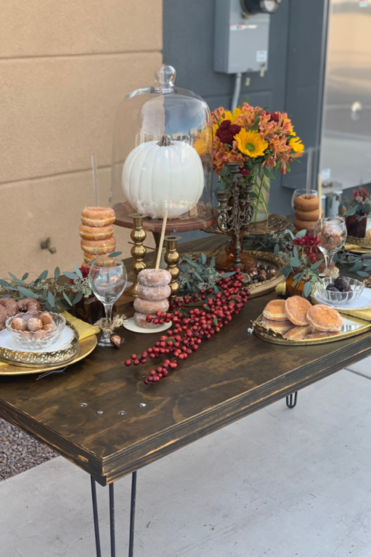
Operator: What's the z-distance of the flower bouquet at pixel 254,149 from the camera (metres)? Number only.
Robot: 2.53
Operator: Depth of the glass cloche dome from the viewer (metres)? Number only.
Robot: 2.34
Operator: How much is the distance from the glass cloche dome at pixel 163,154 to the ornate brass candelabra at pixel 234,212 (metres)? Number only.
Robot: 0.29
